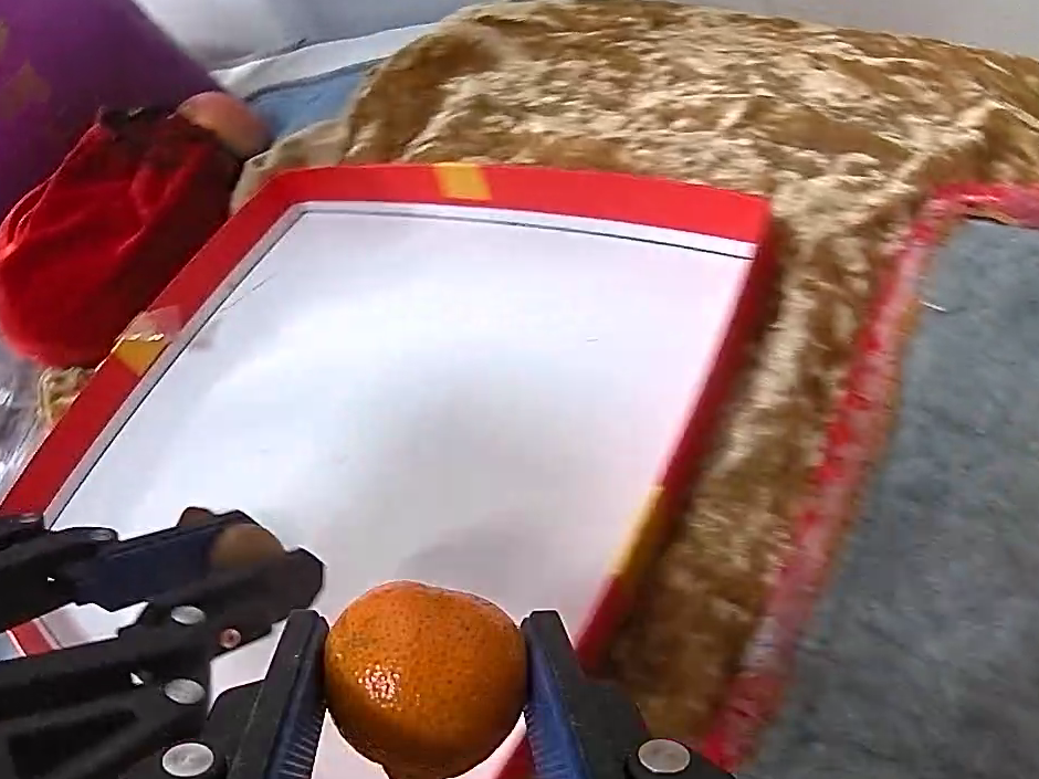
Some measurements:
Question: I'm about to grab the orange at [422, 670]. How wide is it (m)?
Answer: roughly 0.034 metres

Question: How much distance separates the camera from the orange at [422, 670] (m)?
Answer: roughly 0.100 metres

